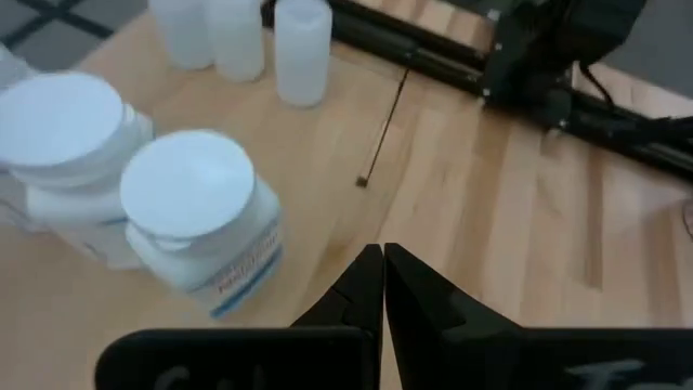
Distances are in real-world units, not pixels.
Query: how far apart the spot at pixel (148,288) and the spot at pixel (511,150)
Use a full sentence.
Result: The estimated distance from the spot at pixel (511,150) to the spot at pixel (148,288) is 17.1 inches.
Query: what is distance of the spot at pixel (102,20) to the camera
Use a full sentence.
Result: Measured from the camera, the spot at pixel (102,20) is 58.0 inches away.
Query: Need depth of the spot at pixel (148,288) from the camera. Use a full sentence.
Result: The distance between the lens and the spot at pixel (148,288) is 6.6 inches.
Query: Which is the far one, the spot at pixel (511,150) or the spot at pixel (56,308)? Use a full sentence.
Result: Of the spot at pixel (511,150) and the spot at pixel (56,308), the more remote from the camera is the spot at pixel (511,150).
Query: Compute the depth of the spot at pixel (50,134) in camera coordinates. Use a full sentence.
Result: The photo places the spot at pixel (50,134) at a depth of 4.3 inches.
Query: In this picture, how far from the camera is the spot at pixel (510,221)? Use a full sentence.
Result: From where the picture was taken, the spot at pixel (510,221) is about 15.8 inches away.
